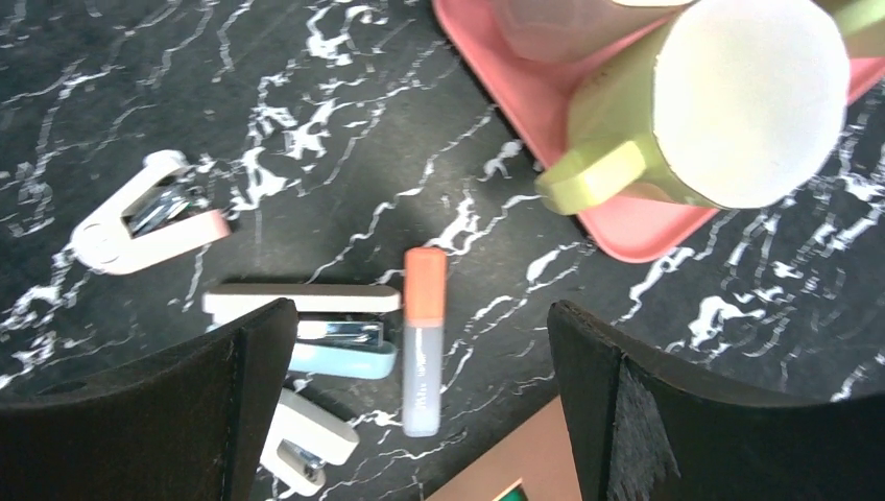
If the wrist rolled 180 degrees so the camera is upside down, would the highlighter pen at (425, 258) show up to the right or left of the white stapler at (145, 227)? left
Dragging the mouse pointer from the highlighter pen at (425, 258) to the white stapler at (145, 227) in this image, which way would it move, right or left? left
